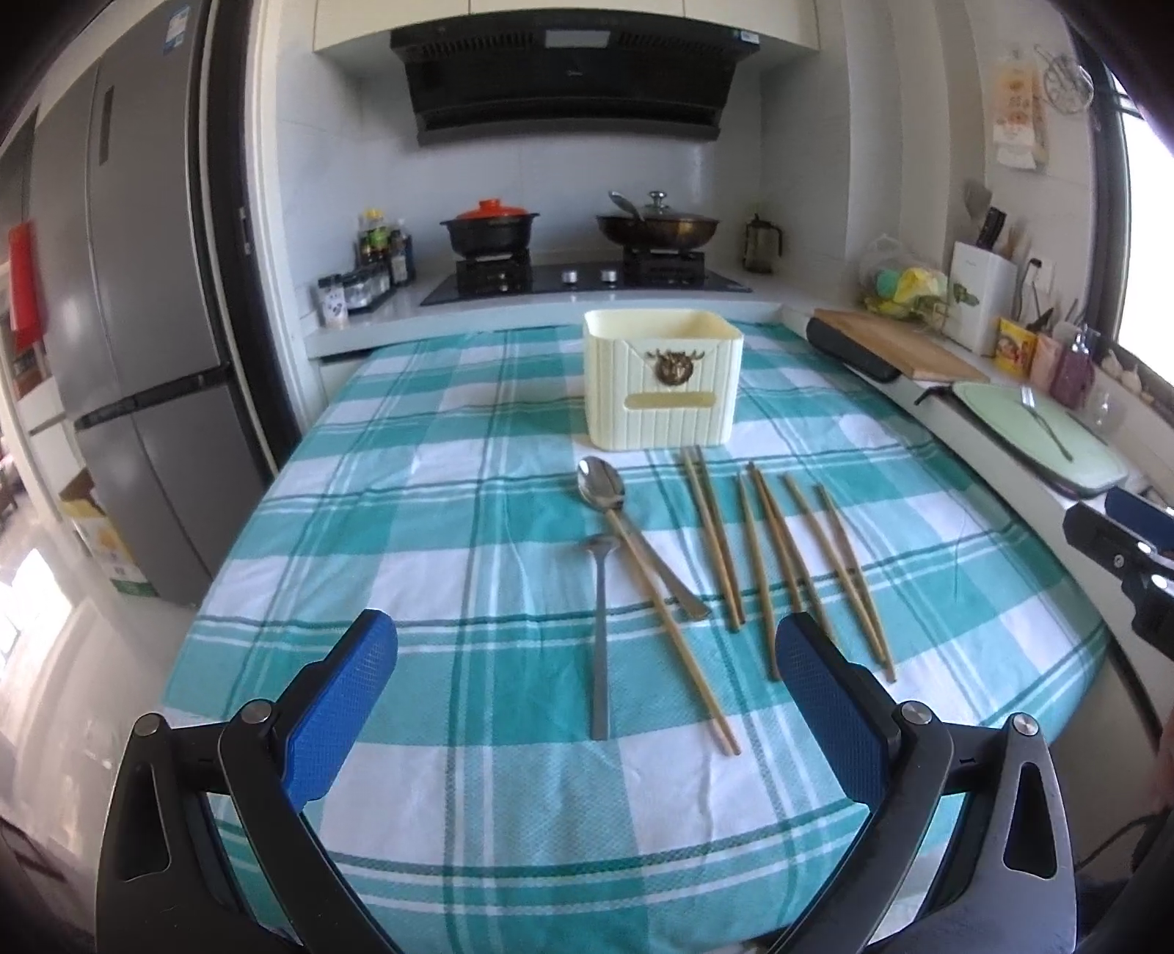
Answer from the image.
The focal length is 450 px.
Question: how wide is the cream utensil box at pixel x=662, y=372, more than 73mm?
Answer: yes

Question: So how far away from us is the cream utensil box at pixel x=662, y=372 in this picture? A rough figure will do.
Answer: Roughly 435mm.

